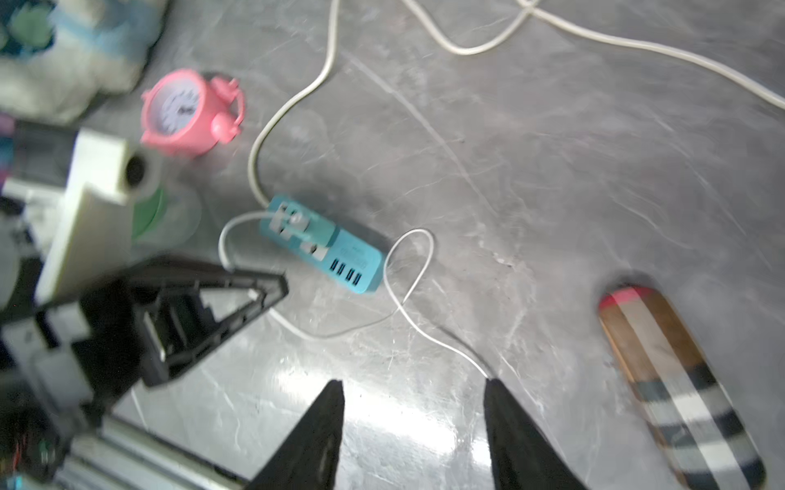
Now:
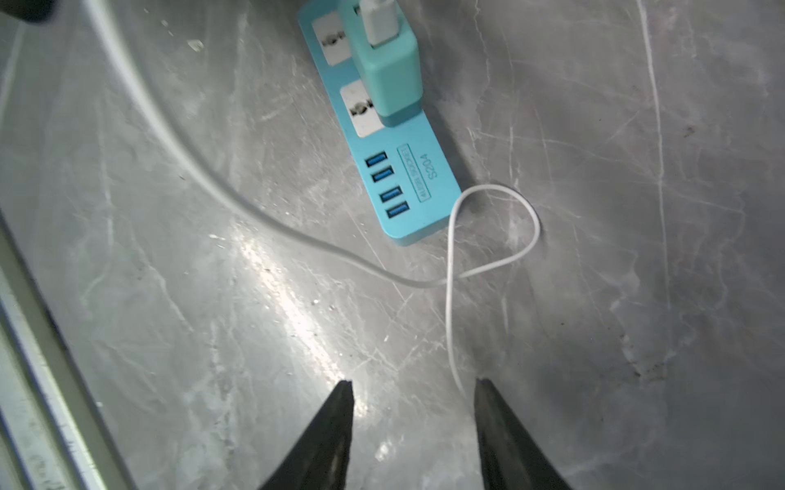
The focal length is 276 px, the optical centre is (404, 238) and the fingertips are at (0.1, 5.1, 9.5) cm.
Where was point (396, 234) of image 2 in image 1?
[363, 290]
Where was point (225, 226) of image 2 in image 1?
[284, 350]
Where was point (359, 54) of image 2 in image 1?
[297, 234]
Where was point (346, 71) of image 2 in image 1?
[295, 239]
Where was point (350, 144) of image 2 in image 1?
[318, 266]
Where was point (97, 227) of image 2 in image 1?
[220, 403]
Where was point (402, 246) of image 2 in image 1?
[373, 292]
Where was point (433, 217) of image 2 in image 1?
[374, 270]
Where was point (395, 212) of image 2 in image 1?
[357, 281]
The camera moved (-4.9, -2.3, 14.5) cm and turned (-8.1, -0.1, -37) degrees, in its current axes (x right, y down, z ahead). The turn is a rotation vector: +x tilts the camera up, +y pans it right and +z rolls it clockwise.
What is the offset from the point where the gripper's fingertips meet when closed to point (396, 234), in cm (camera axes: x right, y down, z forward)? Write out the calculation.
Same point in image 1: (363, 290)
Lens distortion: small, but non-square pixels can throw off triangulation
Depth ~ 15.6 cm
Right of the camera = (x - centre x) * depth / focal length = (396 - 404) * 15.6 / 276 = -0.5 cm
Down from the camera = (y - centre y) * depth / focal length = (234 - 238) * 15.6 / 276 = -0.2 cm
From the fingertips = (right, down, depth) - fingertips = (-0.5, -0.2, 15.6) - (0.1, 5.1, 9.5) = (-0.6, -5.3, 6.1) cm
Between the fingers? no
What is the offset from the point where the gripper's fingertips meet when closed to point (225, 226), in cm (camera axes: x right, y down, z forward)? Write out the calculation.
Same point in image 1: (284, 350)
Lens distortion: small, but non-square pixels can throw off triangulation
Depth ~ 20.0 cm
Right of the camera = (x - centre x) * depth / focal length = (225 - 404) * 20.0 / 276 = -13.0 cm
Down from the camera = (y - centre y) * depth / focal length = (226 - 238) * 20.0 / 276 = -0.9 cm
From the fingertips = (right, down, depth) - fingertips = (-13.0, -0.9, 20.0) - (0.1, 5.1, 9.5) = (-13.1, -6.0, 10.5) cm
Between the fingers? no
